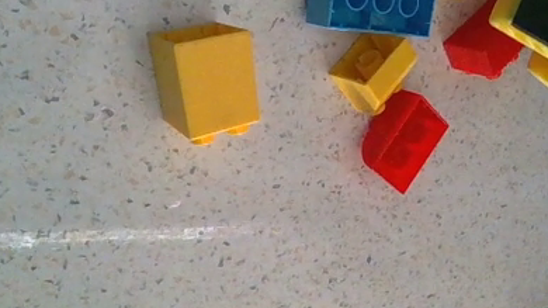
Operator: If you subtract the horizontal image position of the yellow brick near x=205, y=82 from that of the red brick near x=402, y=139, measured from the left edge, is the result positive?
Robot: yes
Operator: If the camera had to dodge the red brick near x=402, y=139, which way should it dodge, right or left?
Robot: left
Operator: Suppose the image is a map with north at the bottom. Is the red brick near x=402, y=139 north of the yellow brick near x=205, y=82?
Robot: yes
